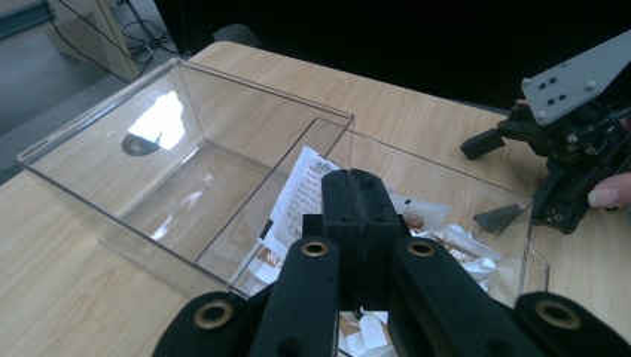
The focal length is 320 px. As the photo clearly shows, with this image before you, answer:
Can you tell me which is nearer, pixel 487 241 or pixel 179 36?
pixel 487 241

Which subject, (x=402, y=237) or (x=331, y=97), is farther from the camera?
(x=331, y=97)

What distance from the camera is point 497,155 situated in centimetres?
37.4

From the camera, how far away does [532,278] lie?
0.620 ft

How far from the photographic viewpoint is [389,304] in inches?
3.18

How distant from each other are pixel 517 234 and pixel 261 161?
256mm

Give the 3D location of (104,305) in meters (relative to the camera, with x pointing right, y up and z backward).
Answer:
(-0.174, -0.105, -0.265)

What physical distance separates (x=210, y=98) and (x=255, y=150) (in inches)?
2.81

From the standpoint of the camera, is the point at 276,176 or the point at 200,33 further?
the point at 200,33

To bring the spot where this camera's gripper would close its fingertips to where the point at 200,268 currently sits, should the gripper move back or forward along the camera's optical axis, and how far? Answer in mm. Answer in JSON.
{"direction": "forward", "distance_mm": 57}

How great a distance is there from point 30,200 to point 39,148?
156 millimetres

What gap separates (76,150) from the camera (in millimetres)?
252

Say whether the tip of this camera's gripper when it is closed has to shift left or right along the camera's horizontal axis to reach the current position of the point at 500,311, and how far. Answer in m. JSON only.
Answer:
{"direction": "right", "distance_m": 0.021}

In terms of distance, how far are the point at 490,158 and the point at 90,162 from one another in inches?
15.97

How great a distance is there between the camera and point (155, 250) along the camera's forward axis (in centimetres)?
19.0

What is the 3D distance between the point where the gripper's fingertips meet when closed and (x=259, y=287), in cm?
14.1

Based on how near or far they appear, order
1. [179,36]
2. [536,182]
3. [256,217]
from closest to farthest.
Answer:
[256,217] → [536,182] → [179,36]

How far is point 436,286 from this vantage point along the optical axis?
6.0 centimetres

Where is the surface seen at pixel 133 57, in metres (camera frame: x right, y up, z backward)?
(-0.912, 0.607, -1.602)

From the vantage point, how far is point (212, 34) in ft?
4.770

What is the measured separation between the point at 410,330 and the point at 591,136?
10.28 inches

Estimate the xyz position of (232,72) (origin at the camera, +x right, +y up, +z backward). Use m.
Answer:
(-0.126, 0.163, -0.492)

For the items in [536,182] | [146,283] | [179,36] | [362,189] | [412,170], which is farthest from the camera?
[179,36]

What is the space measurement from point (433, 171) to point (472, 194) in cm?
3.2

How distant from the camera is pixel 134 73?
151.7cm

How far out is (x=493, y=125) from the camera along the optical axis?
41.1 centimetres

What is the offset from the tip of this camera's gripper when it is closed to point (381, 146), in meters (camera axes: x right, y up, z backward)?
(0.040, 0.032, -0.130)
